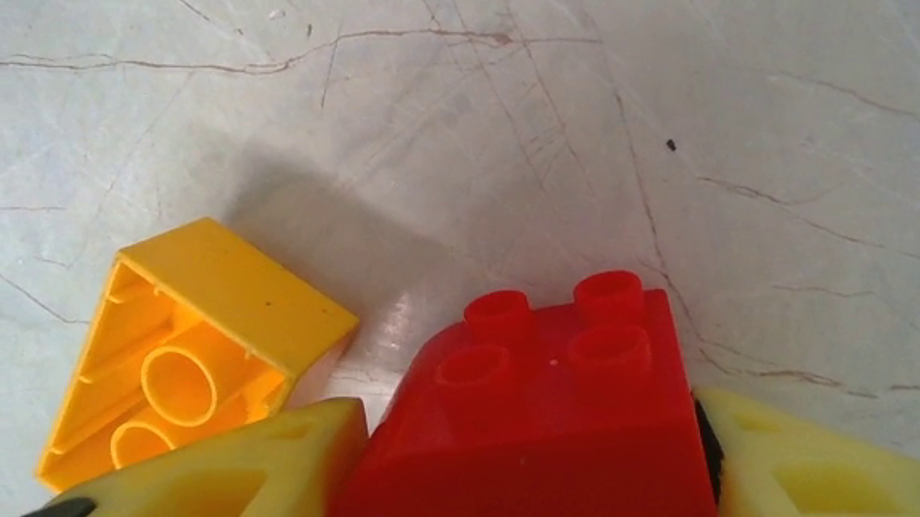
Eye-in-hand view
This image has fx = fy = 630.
<question>From the camera's view, does putting your hand on the right side of the yellow-orange plastic brick at pixel (185, 352) and pushing move the yellow-orange plastic brick at pixel (185, 352) toward the small red sloped plastic brick at pixel (546, 407)?</question>
<answer>No</answer>
<question>If this image were rotated 180 degrees, which side of the yellow-orange plastic brick at pixel (185, 352) would the gripper be on, right or left?</question>
<answer>Left</answer>
